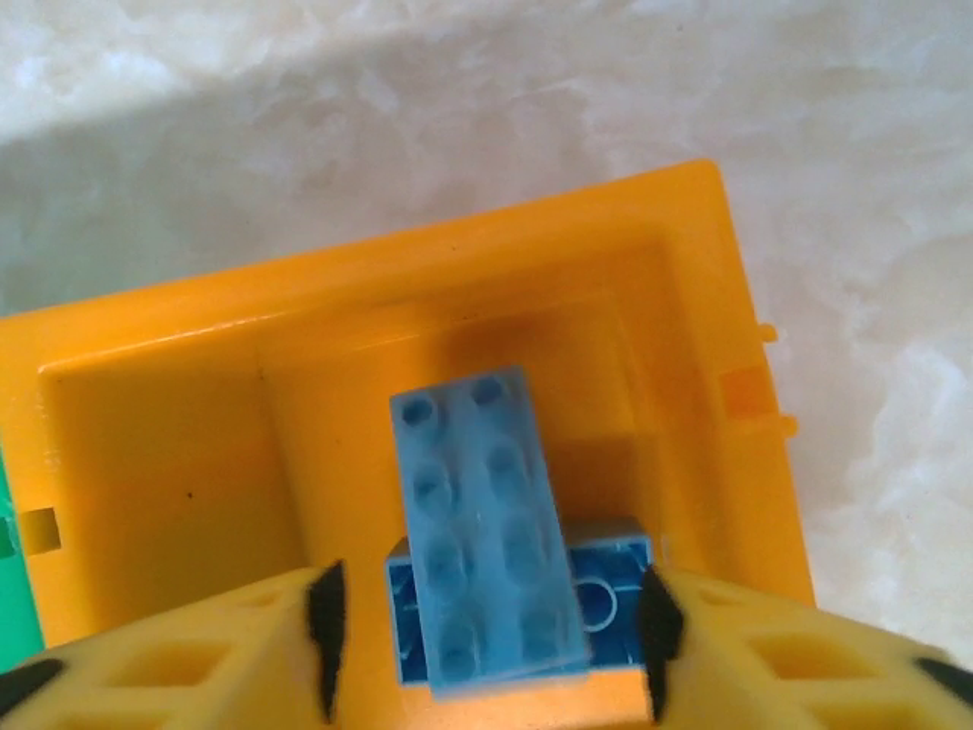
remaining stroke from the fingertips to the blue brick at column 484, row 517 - 1 inch
